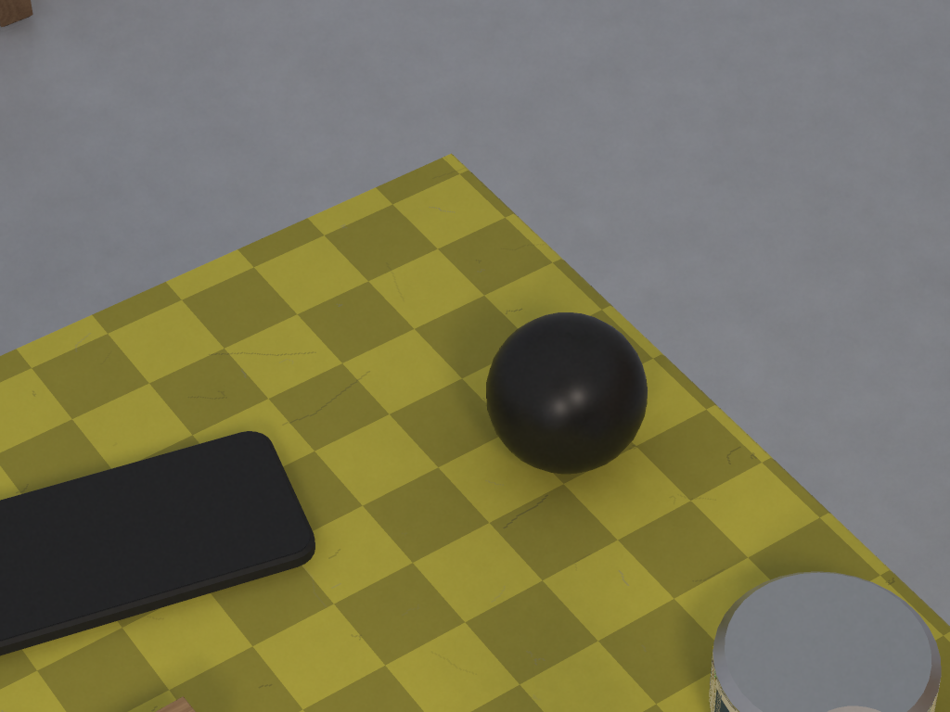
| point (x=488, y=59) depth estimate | 250 centimeters |
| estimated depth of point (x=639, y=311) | 224 centimeters |
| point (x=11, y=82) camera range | 248 centimeters |
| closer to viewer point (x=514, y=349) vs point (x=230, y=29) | point (x=514, y=349) |
